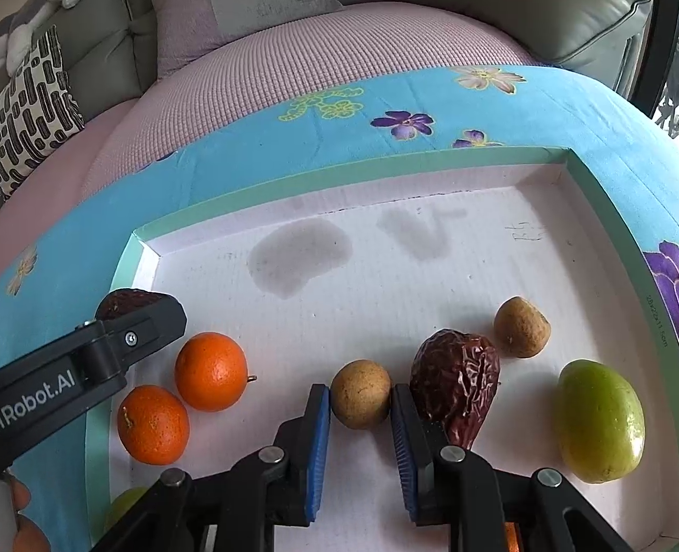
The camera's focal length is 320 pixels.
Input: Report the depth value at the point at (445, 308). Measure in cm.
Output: Roughly 14.5 cm
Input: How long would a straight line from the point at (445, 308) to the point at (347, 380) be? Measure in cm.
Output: Roughly 6.2 cm
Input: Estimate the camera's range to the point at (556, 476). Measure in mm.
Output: Roughly 55 mm
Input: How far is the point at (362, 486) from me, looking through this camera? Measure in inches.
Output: Roughly 4.4 in
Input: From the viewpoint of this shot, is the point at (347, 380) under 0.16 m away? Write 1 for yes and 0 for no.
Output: 1
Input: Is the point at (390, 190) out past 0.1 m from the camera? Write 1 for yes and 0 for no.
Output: 1
